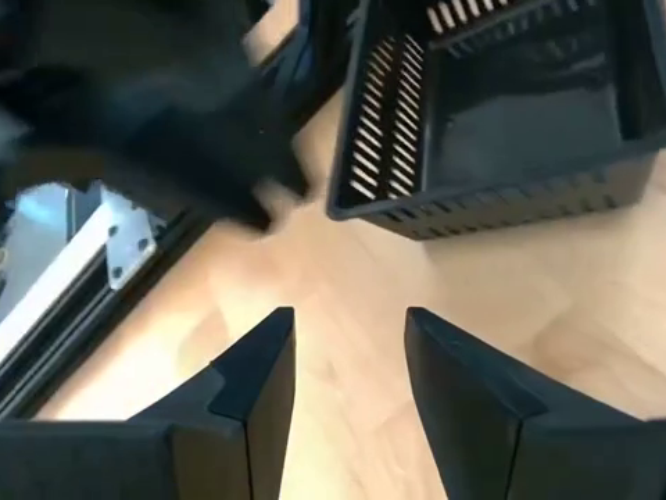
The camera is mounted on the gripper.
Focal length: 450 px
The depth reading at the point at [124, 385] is thirty centimetres.
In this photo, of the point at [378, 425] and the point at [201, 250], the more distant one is the point at [201, 250].
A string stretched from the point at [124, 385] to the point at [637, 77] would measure thirty-two centimetres.
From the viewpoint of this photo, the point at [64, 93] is eleven centimetres away.
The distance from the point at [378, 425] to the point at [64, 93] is sixteen centimetres.
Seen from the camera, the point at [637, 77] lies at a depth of seventeen centimetres.
